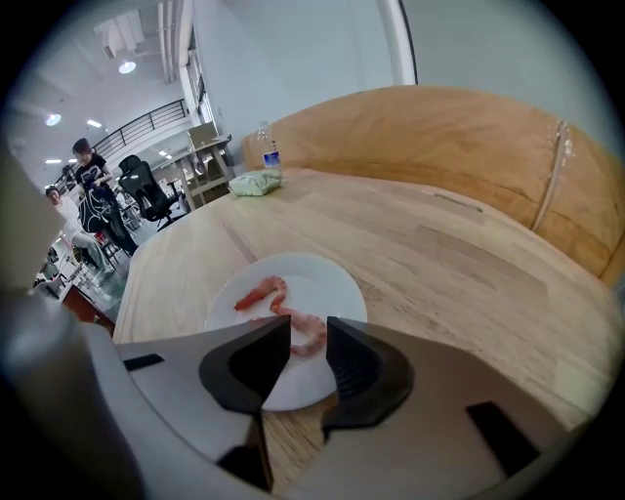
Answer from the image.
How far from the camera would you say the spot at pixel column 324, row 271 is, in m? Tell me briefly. Depth: 0.17 meters.
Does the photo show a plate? yes
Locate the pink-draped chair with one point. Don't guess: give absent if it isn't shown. absent
